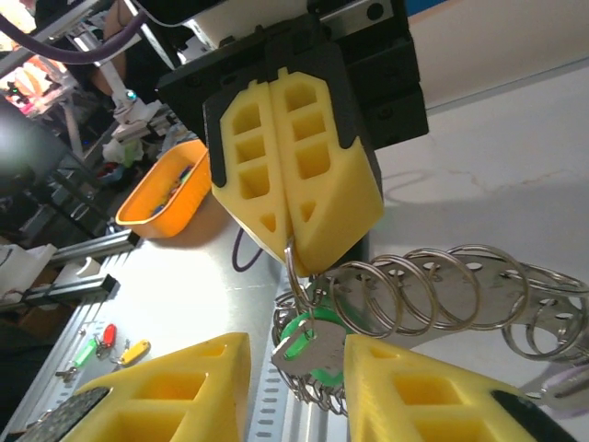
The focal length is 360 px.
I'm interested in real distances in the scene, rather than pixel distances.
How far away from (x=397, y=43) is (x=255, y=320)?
0.40 metres

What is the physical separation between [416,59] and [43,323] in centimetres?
92.5

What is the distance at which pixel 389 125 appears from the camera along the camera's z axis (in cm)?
15.9

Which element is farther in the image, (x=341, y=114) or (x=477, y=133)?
(x=477, y=133)

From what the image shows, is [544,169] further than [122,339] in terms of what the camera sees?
No

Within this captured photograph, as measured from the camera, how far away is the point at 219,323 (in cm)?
50.4

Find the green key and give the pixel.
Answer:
[311, 356]

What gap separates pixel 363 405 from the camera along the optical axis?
0.07m

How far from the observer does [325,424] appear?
1.150 ft

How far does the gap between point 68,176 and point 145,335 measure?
3.31 meters

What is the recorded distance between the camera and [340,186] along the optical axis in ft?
0.34

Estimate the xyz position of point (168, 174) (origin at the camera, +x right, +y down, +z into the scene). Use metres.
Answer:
(-0.284, -0.106, 0.827)

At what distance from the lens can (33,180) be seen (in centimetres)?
223.4

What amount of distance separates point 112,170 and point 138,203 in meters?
2.86

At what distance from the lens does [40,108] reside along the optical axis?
3.32m

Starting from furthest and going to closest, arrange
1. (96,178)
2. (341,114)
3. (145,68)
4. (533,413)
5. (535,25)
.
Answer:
(96,178), (145,68), (535,25), (341,114), (533,413)

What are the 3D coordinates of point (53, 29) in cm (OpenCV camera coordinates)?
(-45.1, -36.0, 67.6)

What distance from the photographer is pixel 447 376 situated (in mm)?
69
